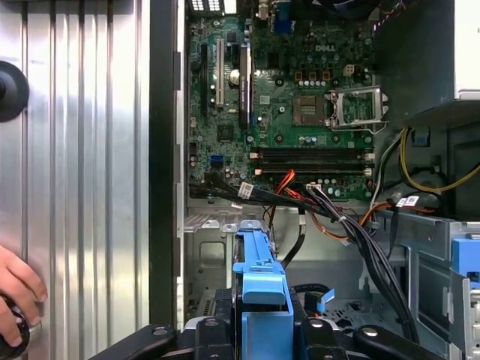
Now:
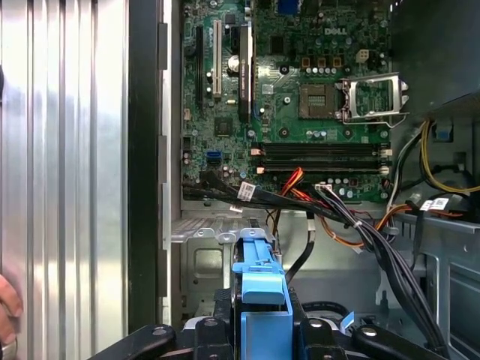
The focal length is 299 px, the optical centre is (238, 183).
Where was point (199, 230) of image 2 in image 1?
[206, 222]
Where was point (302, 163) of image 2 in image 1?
[295, 166]
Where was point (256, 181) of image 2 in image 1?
[255, 182]
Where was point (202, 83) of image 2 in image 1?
[207, 95]
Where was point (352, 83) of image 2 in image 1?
[340, 94]
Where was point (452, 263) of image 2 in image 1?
[420, 251]
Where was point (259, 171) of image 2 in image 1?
[257, 172]
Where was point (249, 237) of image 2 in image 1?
[248, 228]
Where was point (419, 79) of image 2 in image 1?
[398, 92]
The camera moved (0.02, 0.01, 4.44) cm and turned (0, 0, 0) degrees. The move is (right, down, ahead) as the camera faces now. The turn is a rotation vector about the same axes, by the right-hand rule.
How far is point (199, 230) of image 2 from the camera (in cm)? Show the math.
In image 1: (206, 222)
Lens distortion: small
With the camera's turn undone = (206, 222) rotated by (0, 0, 0) degrees = (206, 222)
Parallax in y = 222 - 230 = -8 px, too small to triangulate
Depth: about 21.3 cm
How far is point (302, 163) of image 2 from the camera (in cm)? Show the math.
In image 1: (295, 166)
Lens distortion: small
With the camera's turn undone = (295, 166) rotated by (0, 0, 0) degrees = (295, 166)
Parallax in x = 295 - 302 = -7 px, too small to triangulate
Depth: about 34.1 cm
